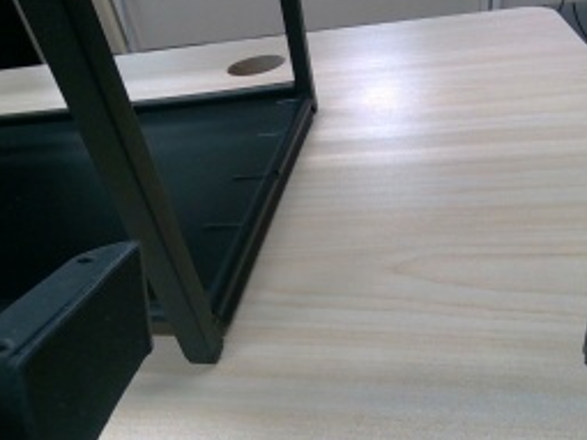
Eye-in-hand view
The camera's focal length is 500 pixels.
Question: Does point [189, 353] lie farther from the camera than point [337, 127]?
Answer: No.

Question: camera to point [367, 408] distance pls
(Unit: m)
Answer: 0.077

Question: What's the distance from my viewpoint to point [436, 270], in m?
Answer: 0.101

